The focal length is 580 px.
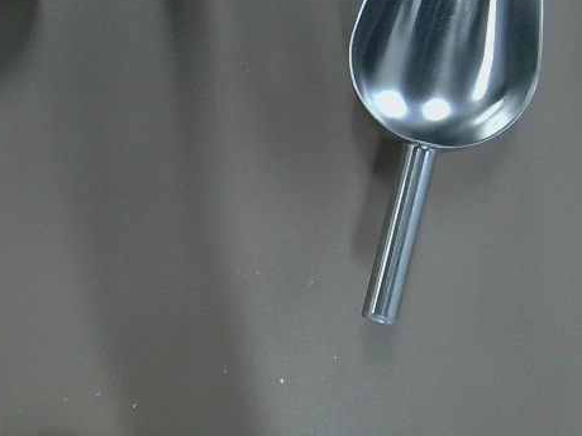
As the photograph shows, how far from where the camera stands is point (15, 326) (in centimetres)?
36.5

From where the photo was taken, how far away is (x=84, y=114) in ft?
1.16

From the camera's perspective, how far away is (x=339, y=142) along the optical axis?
13.88 inches

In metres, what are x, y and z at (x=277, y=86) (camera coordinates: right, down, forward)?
(-0.008, -0.078, 0.351)

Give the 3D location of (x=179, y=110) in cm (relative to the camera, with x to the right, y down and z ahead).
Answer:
(-6.8, -6.5, 35.3)

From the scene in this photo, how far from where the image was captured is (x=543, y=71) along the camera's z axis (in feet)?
1.14

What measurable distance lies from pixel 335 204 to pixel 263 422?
146 mm

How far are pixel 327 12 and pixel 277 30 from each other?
0.03m

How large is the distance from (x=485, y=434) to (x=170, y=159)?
258mm

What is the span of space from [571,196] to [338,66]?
156 mm

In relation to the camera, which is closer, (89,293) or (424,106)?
(424,106)

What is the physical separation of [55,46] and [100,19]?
3.2 centimetres

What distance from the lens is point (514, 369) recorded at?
36.2 cm

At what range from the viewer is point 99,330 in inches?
14.34

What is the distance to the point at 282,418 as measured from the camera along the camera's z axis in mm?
367

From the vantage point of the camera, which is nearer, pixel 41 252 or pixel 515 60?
pixel 515 60

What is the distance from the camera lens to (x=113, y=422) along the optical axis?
0.37 metres

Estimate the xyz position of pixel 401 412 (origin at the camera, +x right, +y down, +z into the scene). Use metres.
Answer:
(0.069, 0.122, 0.366)

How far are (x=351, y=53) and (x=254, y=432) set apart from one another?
0.24m

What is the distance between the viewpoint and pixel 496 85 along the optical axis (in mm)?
320
